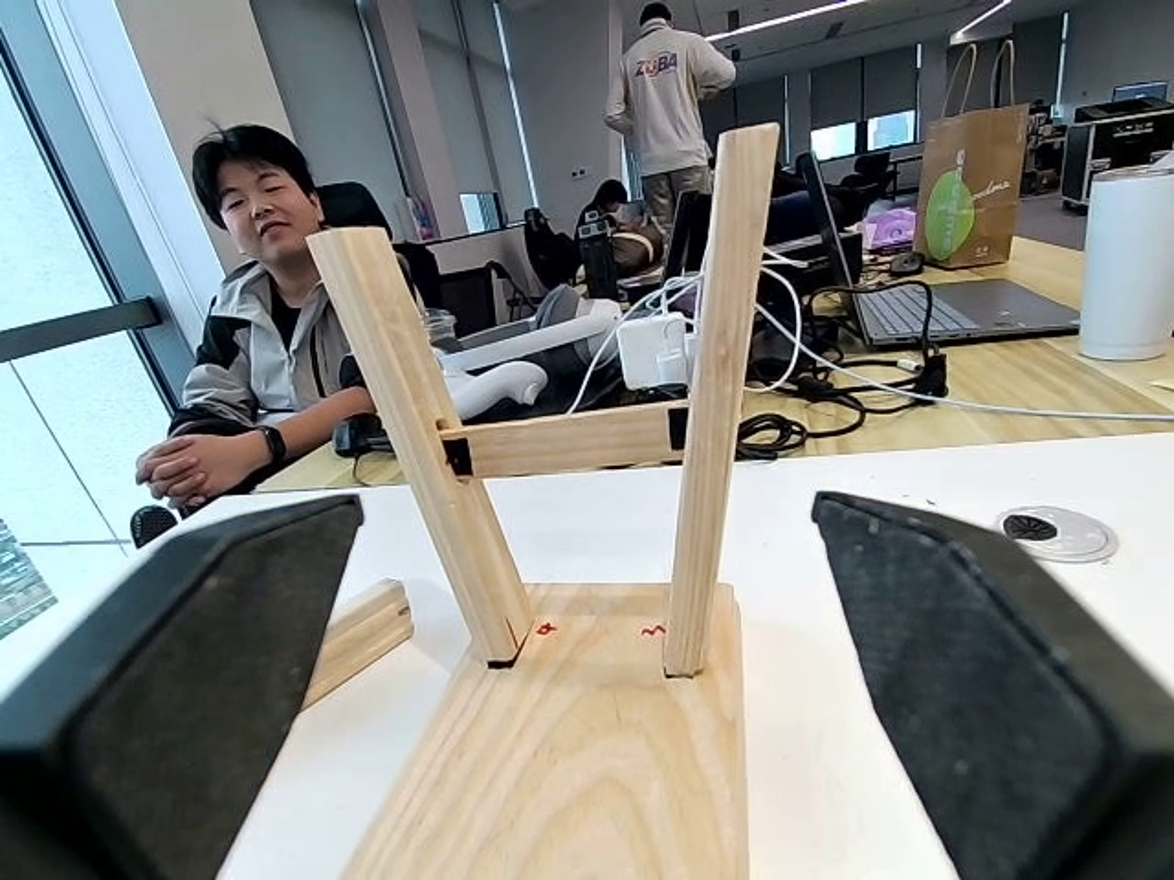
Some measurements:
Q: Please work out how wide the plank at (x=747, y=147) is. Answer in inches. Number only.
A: 0.7
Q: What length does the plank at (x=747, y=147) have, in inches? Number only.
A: 8.4
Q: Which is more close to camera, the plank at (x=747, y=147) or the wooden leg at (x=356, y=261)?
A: plank
